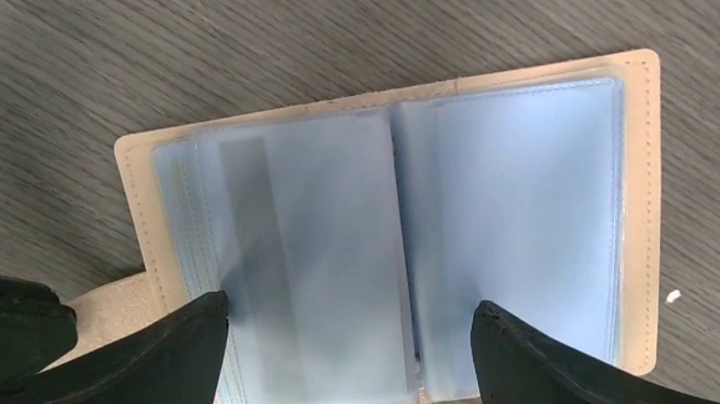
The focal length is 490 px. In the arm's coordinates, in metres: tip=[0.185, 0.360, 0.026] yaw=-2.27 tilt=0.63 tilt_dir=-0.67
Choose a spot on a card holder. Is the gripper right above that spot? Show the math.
Card holder: pixel (392, 240)
Going straight down, the gripper lands at: (347, 310)
Offset right in the image ≈ 0.013 m
Offset up in the image ≈ 0.022 m
Image right, in the arm's axes = (cos(yaw), sin(yaw)) = (cos(-2.27), sin(-2.27)) = (-0.644, -0.765)
Image up, in the arm's axes = (-sin(yaw), cos(yaw)) = (0.765, -0.644)
Move = offset right · image right + offset up · image up = 0.013 · (-0.644, -0.765) + 0.022 · (0.765, -0.644) = (0.008, -0.024) m
New position = tip + move = (0.185, 0.360) + (0.008, -0.024) = (0.193, 0.336) m
Distance to move = √(0.008² + (-0.024)²) = 0.025 m
Lined up (within 0.02 m)? 0.025 ≥ 0.02, so no
